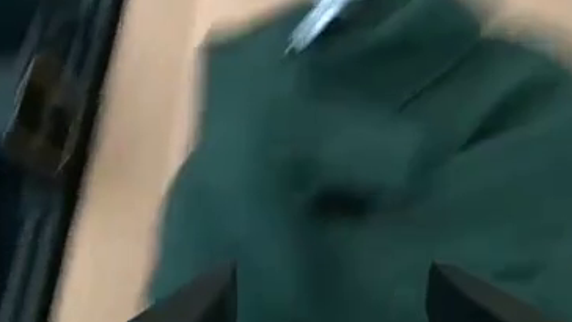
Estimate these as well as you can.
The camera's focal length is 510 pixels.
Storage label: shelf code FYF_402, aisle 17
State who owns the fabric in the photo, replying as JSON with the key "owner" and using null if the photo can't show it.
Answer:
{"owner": null}
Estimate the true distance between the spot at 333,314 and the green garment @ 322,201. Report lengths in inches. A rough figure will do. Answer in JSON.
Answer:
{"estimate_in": 2}
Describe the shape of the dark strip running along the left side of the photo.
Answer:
Long, straight and narrow
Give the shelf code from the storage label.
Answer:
The shelf code is FYF_402.
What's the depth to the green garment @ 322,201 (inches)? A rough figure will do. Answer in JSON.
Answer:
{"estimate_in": 10}
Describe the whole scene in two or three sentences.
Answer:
A rumpled piece of dark green fabric lies on a light tan surface, with folds across it. A dark, straight-edged object runs along the left side, and dark gripper tips show at the bottom edge. The picture is quite blurry.
